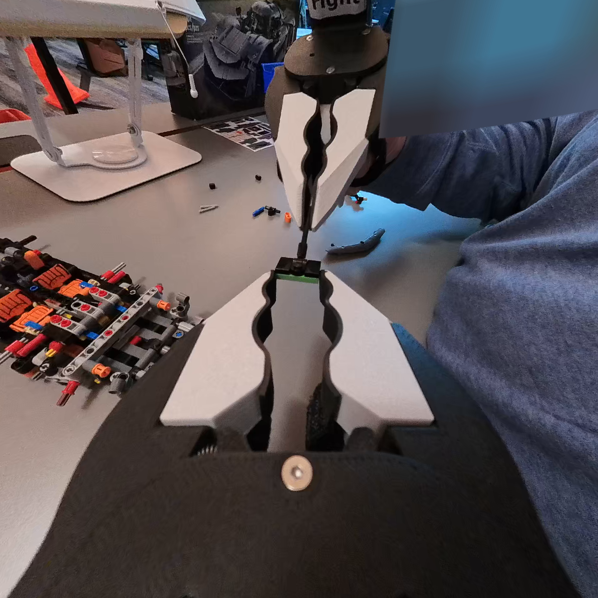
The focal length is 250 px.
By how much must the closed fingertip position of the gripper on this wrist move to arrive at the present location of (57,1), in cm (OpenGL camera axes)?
(-23.3, 27.2, -9.0)

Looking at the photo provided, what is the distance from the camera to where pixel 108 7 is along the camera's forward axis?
27.6cm

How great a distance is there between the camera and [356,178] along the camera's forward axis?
8.08 inches

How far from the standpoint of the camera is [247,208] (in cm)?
37.1

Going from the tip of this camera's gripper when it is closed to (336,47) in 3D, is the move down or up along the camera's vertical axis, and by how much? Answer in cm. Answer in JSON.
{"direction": "up", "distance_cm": 16.3}

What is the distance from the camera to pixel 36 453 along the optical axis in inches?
6.30

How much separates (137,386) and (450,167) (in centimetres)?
34.4

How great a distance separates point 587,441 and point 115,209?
466 millimetres

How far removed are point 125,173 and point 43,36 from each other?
0.147 metres

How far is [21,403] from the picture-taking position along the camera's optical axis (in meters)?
0.176

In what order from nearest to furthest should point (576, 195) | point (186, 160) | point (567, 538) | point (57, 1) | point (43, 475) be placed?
point (567, 538) < point (43, 475) < point (576, 195) < point (57, 1) < point (186, 160)

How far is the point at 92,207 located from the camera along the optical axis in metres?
0.323

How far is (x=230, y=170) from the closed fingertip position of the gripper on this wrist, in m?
0.376

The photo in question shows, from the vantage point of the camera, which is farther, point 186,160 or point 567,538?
point 186,160

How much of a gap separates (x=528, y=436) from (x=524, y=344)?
0.174 ft

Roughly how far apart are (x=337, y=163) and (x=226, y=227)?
0.220 m

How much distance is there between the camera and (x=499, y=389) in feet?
0.532

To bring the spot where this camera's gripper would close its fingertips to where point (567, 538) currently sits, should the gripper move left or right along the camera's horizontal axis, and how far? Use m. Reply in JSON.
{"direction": "right", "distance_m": 0.129}

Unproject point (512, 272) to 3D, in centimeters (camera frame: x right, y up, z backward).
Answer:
(16.4, 2.1, -19.3)

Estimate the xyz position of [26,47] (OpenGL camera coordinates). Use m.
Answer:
(-2.195, 2.024, -2.022)

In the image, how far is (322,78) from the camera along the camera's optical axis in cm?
17.4

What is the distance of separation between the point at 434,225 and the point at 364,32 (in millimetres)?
301

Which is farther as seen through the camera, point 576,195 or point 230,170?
point 230,170

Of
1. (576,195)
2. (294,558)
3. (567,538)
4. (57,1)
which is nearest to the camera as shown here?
(294,558)

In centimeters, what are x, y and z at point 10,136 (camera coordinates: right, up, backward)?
(-46.9, 26.4, -40.8)

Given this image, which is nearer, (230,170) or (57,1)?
(57,1)

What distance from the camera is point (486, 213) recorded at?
338 millimetres
